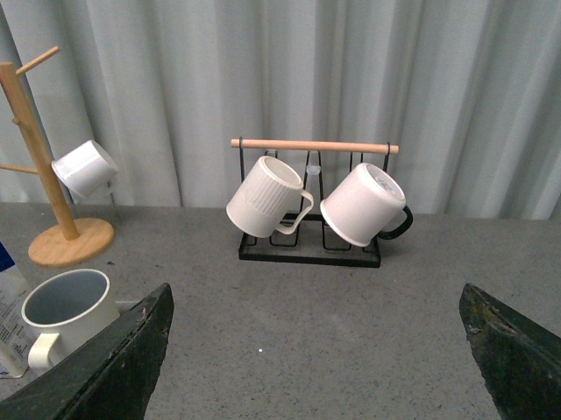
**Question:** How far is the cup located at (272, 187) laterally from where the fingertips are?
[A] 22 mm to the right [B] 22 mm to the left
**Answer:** B

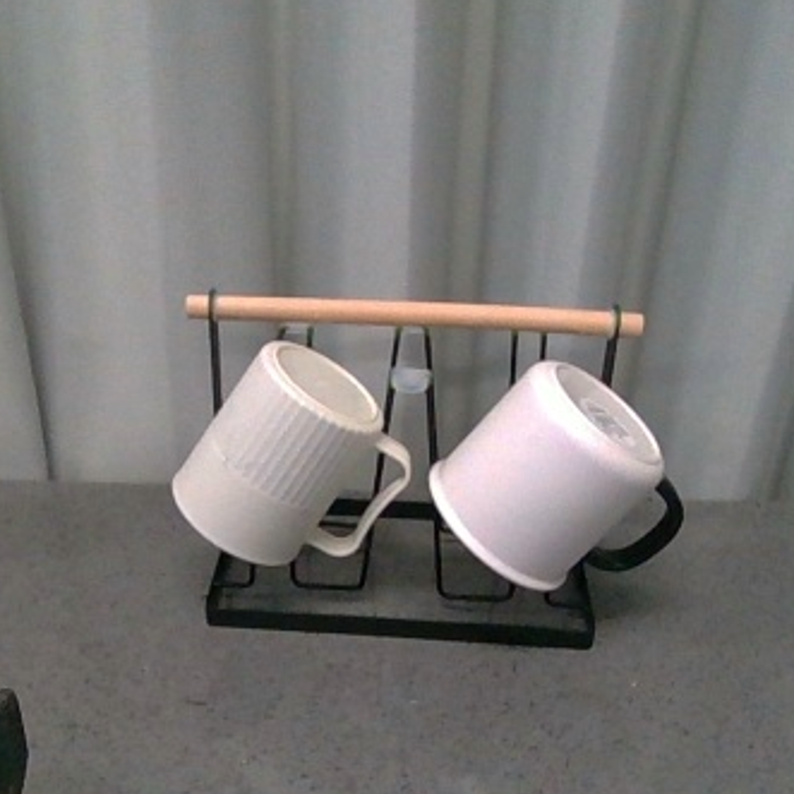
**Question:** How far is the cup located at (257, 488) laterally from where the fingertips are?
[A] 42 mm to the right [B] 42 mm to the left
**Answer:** B

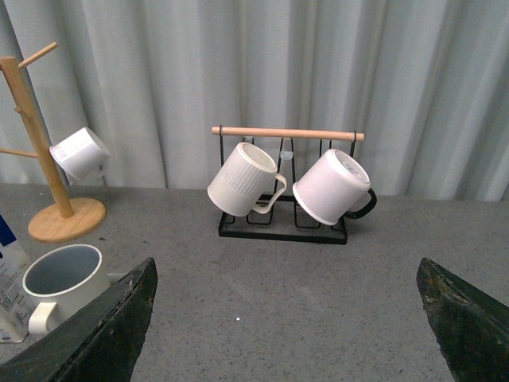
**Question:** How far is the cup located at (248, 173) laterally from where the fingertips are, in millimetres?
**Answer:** 19 mm to the left

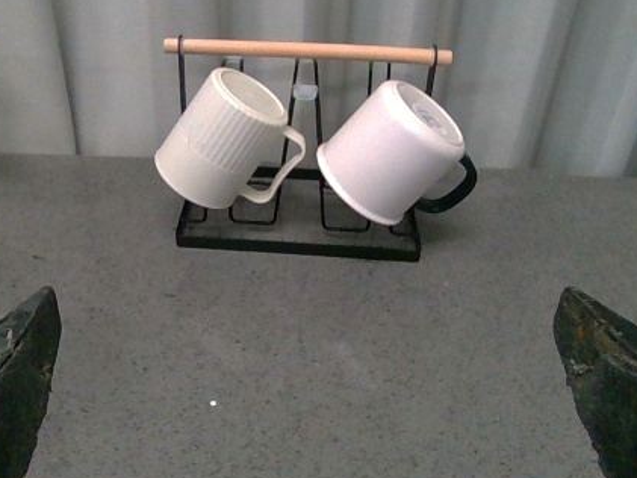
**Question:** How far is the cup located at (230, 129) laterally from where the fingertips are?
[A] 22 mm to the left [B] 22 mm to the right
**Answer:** A

